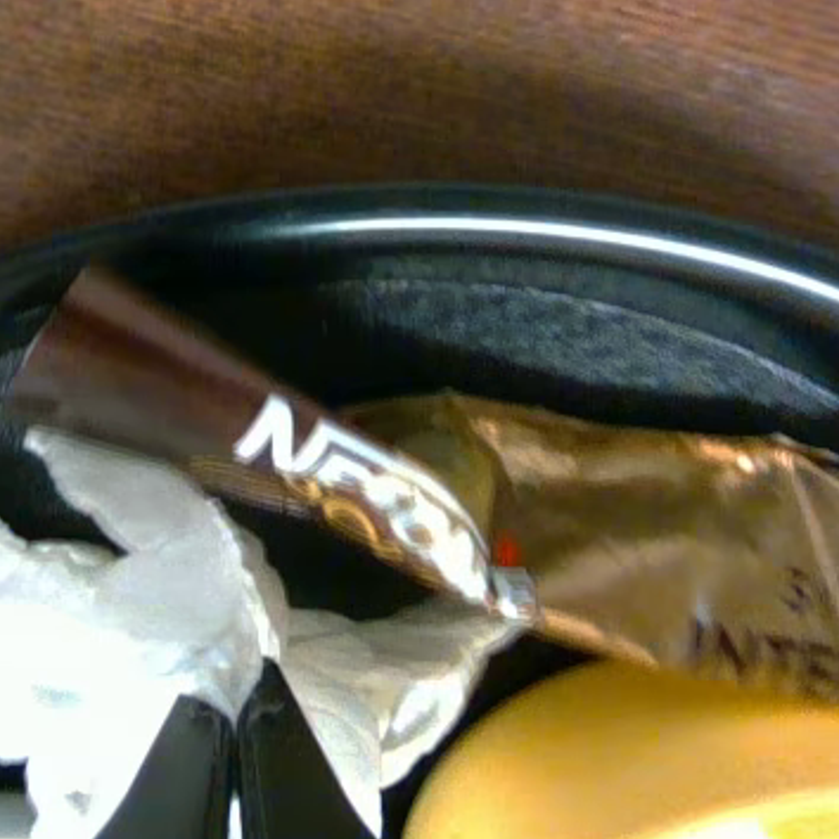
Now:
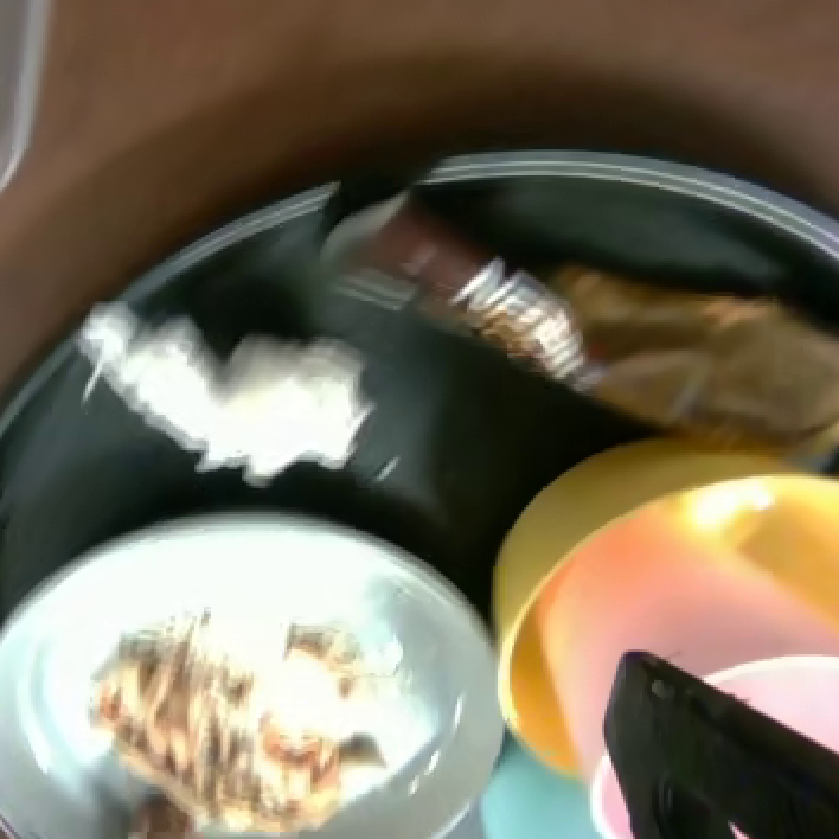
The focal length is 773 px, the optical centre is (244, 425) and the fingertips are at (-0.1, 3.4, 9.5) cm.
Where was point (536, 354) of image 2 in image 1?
[420, 551]
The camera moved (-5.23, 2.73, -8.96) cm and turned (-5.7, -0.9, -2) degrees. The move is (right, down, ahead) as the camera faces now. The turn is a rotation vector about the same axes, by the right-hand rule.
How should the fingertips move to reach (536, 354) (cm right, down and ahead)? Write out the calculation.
In image 1: (420, 551)
Lens distortion: small
With the camera's turn undone = (420, 551) rotated by (5.7, 0.9, 2) degrees = (428, 480)
Parallax in y = 480 − 354 = 126 px
Pixels from centre = 480 − 425 = 55 px
Depth = (focal length × move down − pixels from centre × move ahead) ÷ parallax = (773 × 2.73 − 55 × (-8.96)) ÷ 126 = (2110.29 − (-492.8)) ÷ 126 = 2603.09 ÷ 126 = 20.7 cm
Right of the camera = (x − centre x) × depth ÷ focal length = (536 − 244) × 20.7 ÷ 773 = 7.8 cm
Down from the camera = (y − centre y) × depth ÷ focal length = (354 − 425) × 20.7 ÷ 773 = -1.9 cm
From the fingertips = (right, down, depth) − fingertips = (7.8, -1.9, 20.7) − (-0.1, 3.4, 9.5) = (7.9, -5.3, 11.2) cm
Between the fingers? no
